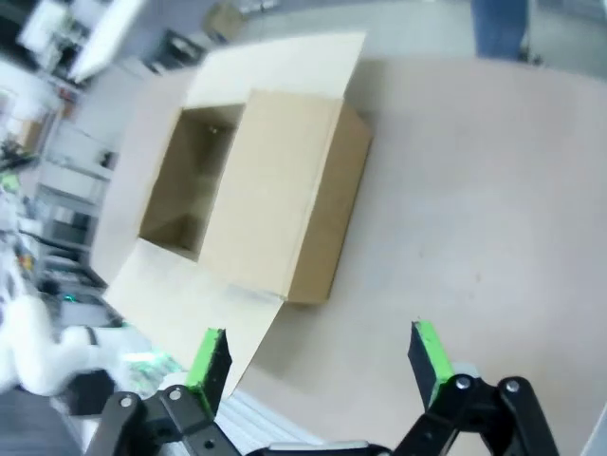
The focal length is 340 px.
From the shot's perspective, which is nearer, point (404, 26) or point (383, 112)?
point (383, 112)

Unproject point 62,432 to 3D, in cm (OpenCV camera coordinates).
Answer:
(-240.0, 196.7, 238.7)

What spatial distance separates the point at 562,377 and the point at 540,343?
5.2cm

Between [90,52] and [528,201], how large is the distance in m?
2.126

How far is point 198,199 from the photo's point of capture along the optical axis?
0.645 m

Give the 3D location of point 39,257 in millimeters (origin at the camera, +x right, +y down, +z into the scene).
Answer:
(-1532, 137, 1574)

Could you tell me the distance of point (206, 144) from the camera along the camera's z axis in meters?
0.654

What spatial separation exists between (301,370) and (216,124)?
1.546ft

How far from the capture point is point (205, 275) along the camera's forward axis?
0.454 metres

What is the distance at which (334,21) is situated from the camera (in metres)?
1.739

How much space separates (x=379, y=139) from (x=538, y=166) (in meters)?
0.221

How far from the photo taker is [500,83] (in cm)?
38.7

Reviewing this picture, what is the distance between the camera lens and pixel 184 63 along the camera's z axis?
91.01 inches

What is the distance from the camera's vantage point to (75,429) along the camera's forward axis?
98.02 inches

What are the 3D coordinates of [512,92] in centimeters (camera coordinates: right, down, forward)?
(28.0, -19.0, 37.5)

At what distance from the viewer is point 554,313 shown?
305mm

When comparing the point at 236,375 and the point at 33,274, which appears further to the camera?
the point at 33,274

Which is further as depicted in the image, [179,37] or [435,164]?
[179,37]

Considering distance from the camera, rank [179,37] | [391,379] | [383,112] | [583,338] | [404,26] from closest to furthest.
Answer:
[583,338], [391,379], [383,112], [404,26], [179,37]

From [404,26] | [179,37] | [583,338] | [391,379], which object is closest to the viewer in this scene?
[583,338]

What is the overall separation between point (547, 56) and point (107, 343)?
6.152 feet

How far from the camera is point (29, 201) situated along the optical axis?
1792mm

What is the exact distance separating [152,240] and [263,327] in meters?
0.343
